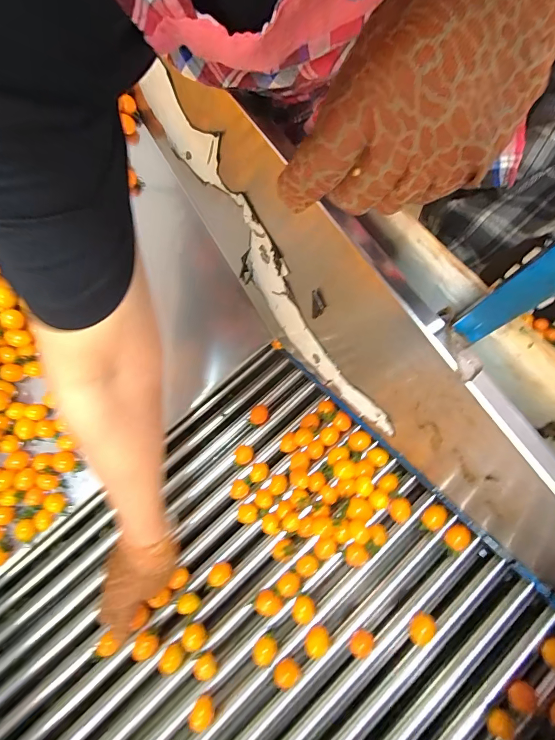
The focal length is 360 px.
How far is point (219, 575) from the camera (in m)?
0.448
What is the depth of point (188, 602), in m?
0.442
